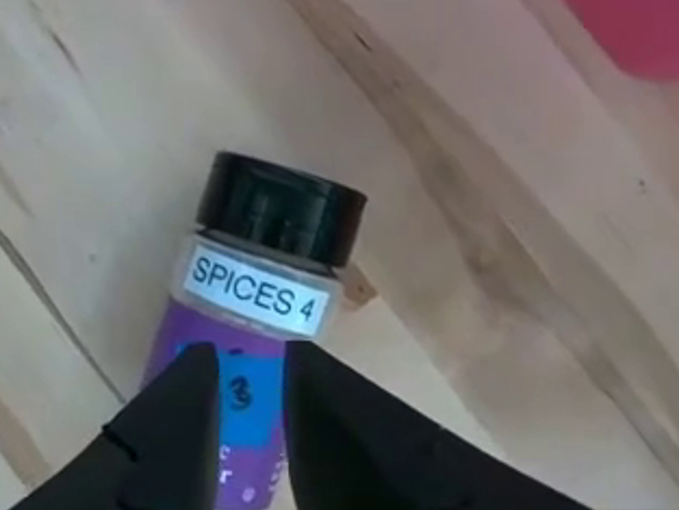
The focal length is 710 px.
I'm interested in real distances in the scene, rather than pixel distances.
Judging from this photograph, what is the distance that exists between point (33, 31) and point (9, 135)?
34 millimetres

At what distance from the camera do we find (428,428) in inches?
3.11

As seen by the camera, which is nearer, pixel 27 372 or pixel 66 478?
pixel 66 478

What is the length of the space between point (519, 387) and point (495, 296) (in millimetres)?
30

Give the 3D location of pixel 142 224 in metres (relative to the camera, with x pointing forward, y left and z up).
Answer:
(0.220, 0.063, 0.010)

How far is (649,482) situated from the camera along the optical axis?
0.789 ft

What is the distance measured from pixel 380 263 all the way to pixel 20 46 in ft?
0.443

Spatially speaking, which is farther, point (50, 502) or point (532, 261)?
point (532, 261)

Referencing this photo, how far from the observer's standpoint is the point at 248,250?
0.589 ft

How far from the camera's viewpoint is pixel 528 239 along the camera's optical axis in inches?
9.19

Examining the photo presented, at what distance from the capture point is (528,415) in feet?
0.773

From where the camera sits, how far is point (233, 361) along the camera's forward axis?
0.178 meters

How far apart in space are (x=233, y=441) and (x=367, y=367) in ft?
0.205

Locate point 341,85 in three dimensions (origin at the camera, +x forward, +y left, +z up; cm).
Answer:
(22.5, 0.0, 5.3)

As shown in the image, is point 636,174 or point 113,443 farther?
point 636,174

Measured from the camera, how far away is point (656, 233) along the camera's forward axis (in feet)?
0.780

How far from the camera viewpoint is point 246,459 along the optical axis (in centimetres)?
18.2

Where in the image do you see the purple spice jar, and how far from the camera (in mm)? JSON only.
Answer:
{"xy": [252, 341], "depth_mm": 179}
